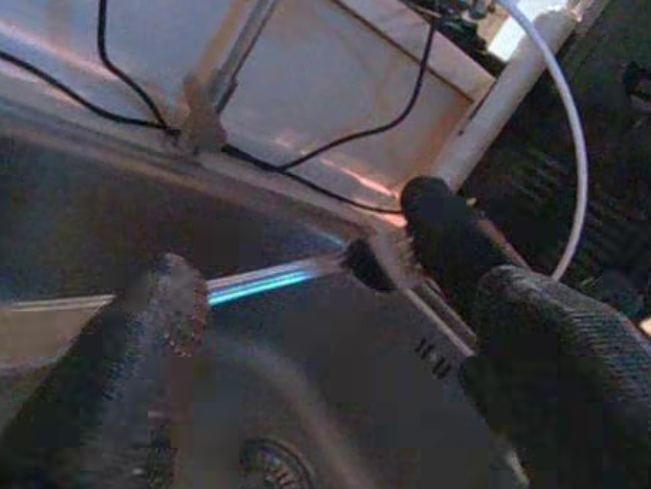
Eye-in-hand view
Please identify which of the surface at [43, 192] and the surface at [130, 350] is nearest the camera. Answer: the surface at [130, 350]
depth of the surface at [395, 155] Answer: approx. 76.6 cm
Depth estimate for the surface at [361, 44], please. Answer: approx. 62.8 cm
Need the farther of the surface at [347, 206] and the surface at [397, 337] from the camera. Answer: the surface at [347, 206]
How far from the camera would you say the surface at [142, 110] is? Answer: approx. 54.8 cm
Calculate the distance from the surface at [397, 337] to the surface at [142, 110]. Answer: approx. 35.0 cm
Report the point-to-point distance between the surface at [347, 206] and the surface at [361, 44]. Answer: approx. 19.7 cm
